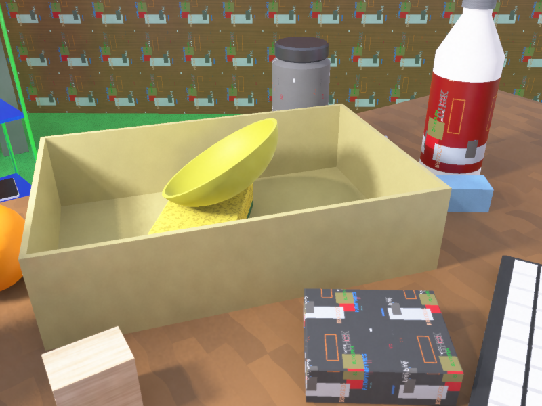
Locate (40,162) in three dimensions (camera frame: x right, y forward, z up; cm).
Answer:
(-19.0, 43.5, 3.3)

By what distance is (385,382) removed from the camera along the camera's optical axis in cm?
30.5

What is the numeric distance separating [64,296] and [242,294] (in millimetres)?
120

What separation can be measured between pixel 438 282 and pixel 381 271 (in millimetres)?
46

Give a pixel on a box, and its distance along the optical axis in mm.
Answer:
(378, 348), 315 mm

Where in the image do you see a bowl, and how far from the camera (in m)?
[222, 161], 0.505 m

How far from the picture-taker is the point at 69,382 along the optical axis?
27.5cm

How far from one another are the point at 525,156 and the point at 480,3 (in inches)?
8.50

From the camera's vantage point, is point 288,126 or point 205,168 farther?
point 288,126

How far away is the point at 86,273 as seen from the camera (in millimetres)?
335

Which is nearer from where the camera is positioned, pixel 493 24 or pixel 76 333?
pixel 76 333

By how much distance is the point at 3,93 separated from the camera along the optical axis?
2.60 m

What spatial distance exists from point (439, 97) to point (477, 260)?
0.17 meters

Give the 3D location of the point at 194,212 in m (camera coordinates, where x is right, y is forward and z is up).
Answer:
(-0.065, 0.453, -0.008)

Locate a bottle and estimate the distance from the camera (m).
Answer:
(463,93), 0.507 m

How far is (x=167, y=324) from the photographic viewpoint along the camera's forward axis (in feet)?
1.23

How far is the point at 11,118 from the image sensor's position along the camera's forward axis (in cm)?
157.8

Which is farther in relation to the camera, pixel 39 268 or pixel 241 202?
pixel 241 202

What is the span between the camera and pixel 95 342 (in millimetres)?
300

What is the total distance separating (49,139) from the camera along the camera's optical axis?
48.2cm
